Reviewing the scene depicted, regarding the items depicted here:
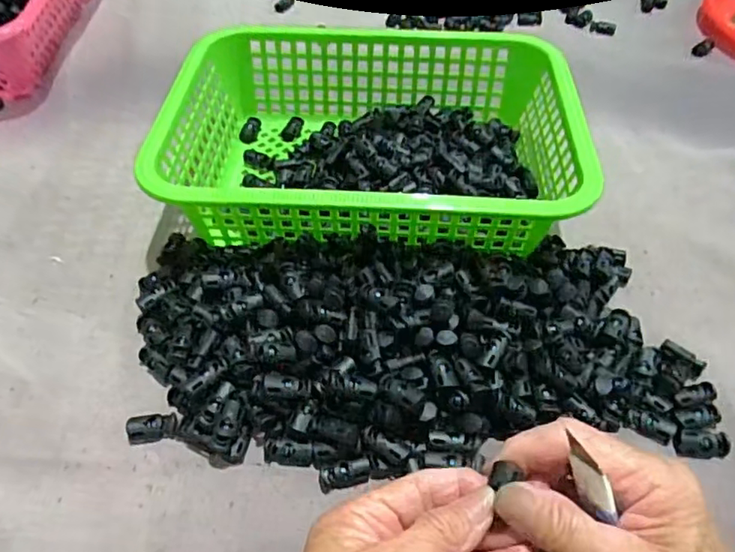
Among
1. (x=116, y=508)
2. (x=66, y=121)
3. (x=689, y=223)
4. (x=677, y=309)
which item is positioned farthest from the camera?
(x=66, y=121)

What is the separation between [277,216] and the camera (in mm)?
395

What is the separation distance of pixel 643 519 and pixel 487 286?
0.533 feet

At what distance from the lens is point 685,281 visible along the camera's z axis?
16.58 inches

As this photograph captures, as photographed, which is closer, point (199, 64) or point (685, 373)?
point (685, 373)

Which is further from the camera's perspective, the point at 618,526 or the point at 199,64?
the point at 199,64

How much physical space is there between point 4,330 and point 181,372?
13.9 cm

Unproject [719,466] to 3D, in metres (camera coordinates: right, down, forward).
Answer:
(0.197, 0.107, 0.329)

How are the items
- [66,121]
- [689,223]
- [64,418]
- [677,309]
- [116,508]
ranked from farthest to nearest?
[66,121], [689,223], [677,309], [64,418], [116,508]

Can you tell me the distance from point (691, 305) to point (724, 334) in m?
0.028

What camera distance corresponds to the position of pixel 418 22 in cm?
68.8

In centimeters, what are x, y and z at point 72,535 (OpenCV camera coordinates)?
(-15.3, 13.4, 30.5)

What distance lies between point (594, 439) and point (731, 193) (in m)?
0.354

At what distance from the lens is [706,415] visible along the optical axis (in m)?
0.342

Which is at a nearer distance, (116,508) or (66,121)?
(116,508)

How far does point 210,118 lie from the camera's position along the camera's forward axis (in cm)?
47.9

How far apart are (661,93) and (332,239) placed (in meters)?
0.395

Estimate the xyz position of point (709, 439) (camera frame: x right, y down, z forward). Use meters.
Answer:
(0.193, 0.092, 0.331)

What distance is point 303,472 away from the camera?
12.91 inches

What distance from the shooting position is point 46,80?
1.973 ft

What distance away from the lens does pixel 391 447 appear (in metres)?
0.316

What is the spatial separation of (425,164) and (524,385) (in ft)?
0.611

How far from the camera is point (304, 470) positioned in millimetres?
328
